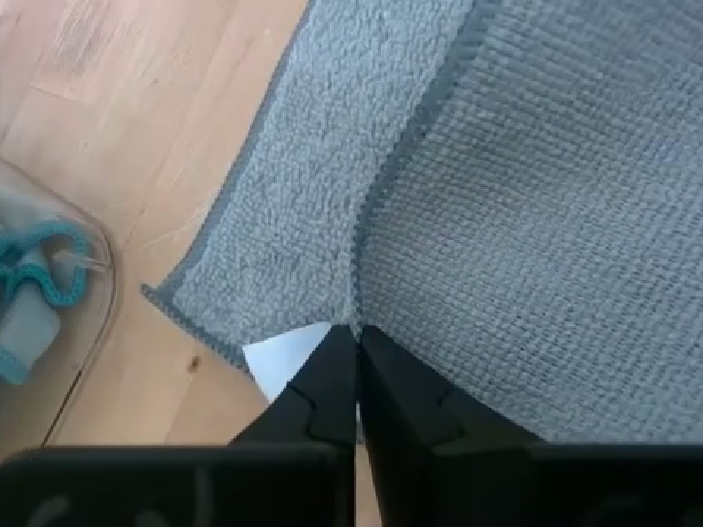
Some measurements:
- Is the spot at pixel [114, 208] farther from the camera than the spot at pixel [547, 384], or is it the other way around? Use a full sentence.
- Comparing the spot at pixel [114, 208] with the spot at pixel [547, 384], the object at greater depth is the spot at pixel [114, 208].
- Is the spot at pixel [608, 309] farther from the camera than the spot at pixel [281, 94], or is it the other way around? Use a full sentence.
- Comparing the spot at pixel [608, 309] with the spot at pixel [281, 94], the object at greater depth is the spot at pixel [281, 94].
- How far is the spot at pixel [582, 368] away from the spot at pixel [608, 309]? Use a full sentence.
- The direct distance between the spot at pixel [582, 368] and the spot at pixel [608, 309] works out to 13 mm.
- Let me know whether the spot at pixel [467, 155] is farther from the camera than 170 mm. True or false?
- false
- What distance is the spot at pixel [582, 368] from the camera at? Use a full sentence.
- The distance between the lens and the spot at pixel [582, 368] is 99 mm.
- Distance of the spot at pixel [467, 155] relative to the spot at pixel [281, 94]? Use a full sentence.
- The spot at pixel [467, 155] lies at a distance from the spot at pixel [281, 94] of about 60 mm.
- How far is the spot at pixel [624, 66] from where the picture was taken? Use a full sentence.
- From the look of it, the spot at pixel [624, 66] is 105 mm from the camera.
- what is distance between the spot at pixel [114, 208] and the spot at pixel [624, 66]
Use a full sentence.
- The distance from the spot at pixel [114, 208] to the spot at pixel [624, 66] is 153 mm.
